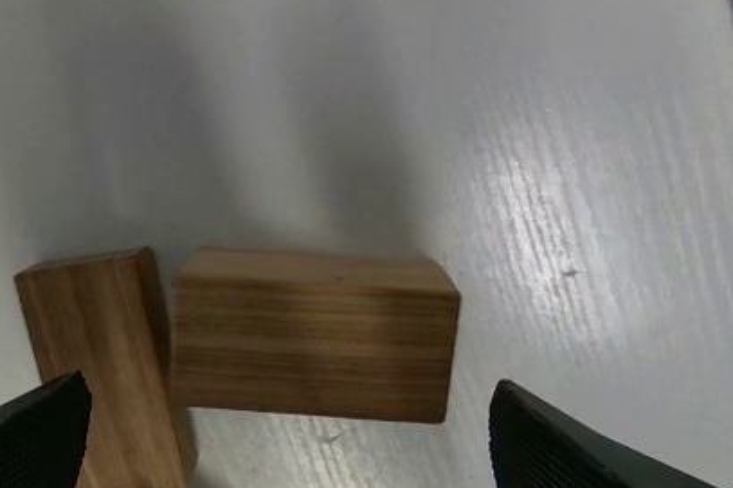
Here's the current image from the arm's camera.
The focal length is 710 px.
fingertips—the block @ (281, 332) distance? The gap is 14 millimeters.
